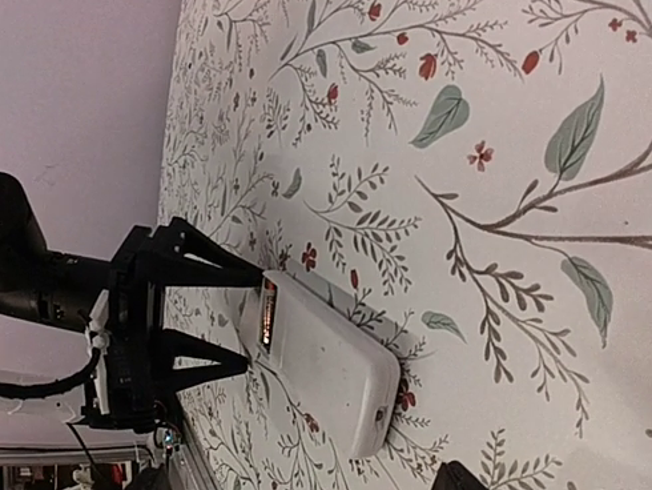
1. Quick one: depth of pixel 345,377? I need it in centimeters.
19.1 centimeters
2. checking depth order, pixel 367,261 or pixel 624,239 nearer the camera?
pixel 624,239
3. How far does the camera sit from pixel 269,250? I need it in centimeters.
31.4 centimeters
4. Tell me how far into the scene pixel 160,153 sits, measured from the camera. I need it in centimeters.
76.2 centimeters
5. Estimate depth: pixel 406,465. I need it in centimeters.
17.9 centimeters
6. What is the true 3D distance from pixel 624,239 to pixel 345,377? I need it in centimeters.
12.7 centimeters
